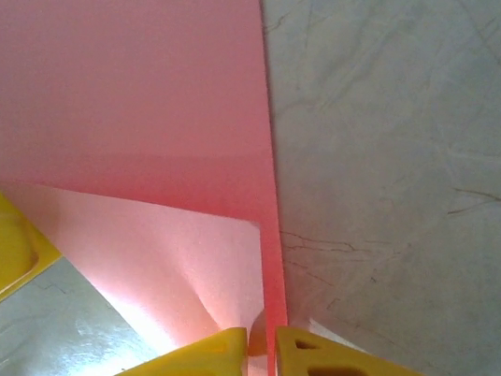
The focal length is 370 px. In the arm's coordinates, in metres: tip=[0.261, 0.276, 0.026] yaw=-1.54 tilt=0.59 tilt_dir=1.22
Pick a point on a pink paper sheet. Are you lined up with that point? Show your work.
Pink paper sheet: pixel (124, 91)
Going straight down, the gripper lands at: (287, 320)
Gap right in the image ≈ -0.056 m
Gap up in the image ≈ 0.065 m
Image right, in the arm's axes = (cos(yaw), sin(yaw)) = (cos(-1.54), sin(-1.54)) = (0.031, -1.000)
Image up, in the arm's axes = (-sin(yaw), cos(yaw)) = (1.000, 0.031)
Move = gap right * image right + gap up * image up = -0.056 * (0.031, -1.000) + 0.065 * (1.000, 0.031) = (0.063, 0.058) m
Goal = tip + move = (0.261, 0.276) + (0.063, 0.058) = (0.324, 0.334) m
Distance to move = sqrt(0.063^2 + 0.058^2) = 0.086 m
Lined up (within 0.02 m)? 0.086 >= 0.02, so no
